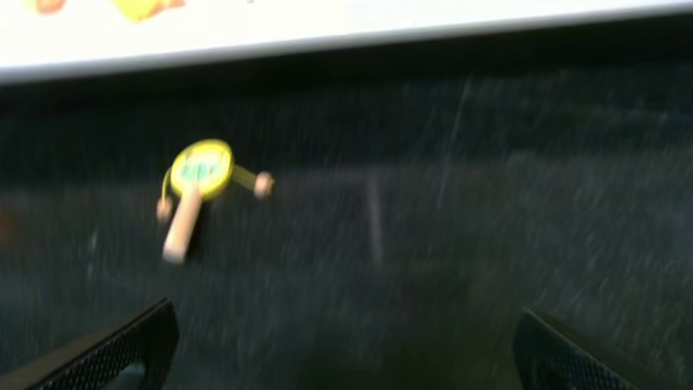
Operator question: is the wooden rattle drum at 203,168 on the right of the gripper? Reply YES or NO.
NO

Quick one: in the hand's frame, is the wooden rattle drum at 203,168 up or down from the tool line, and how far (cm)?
4.4 down

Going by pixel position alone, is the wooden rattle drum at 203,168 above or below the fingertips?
above

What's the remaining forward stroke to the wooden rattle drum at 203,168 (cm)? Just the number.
19.7

